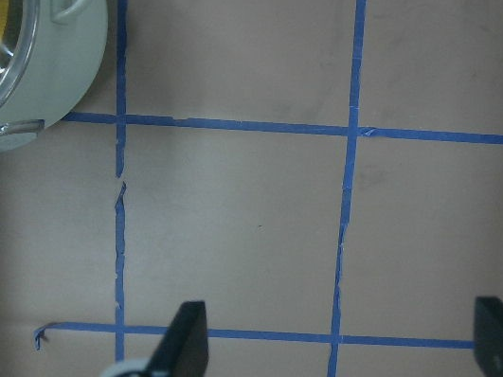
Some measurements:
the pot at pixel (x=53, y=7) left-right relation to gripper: left
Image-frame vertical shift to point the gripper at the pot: up
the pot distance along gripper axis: 17.9 cm
